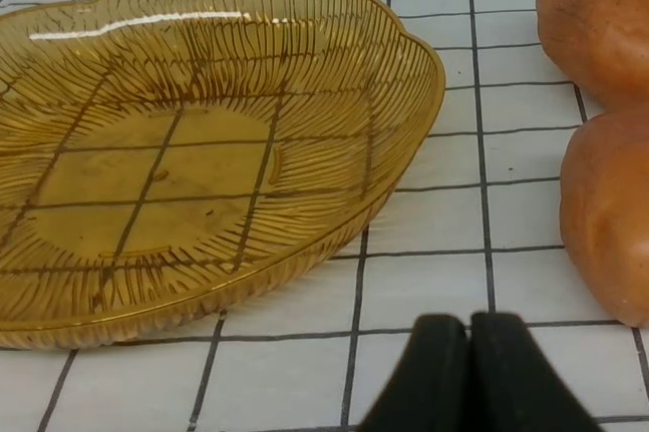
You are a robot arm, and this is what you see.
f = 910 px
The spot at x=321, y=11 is 3.6 centimeters above the table.
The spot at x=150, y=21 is 3.3 centimeters above the table.
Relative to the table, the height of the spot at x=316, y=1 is 3.9 centimeters.
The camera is 23.7 centimeters above the table.
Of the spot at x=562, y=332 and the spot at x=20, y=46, the spot at x=20, y=46 is higher.
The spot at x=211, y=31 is 2.7 centimeters above the table.
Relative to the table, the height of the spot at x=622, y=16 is 5.4 centimeters.
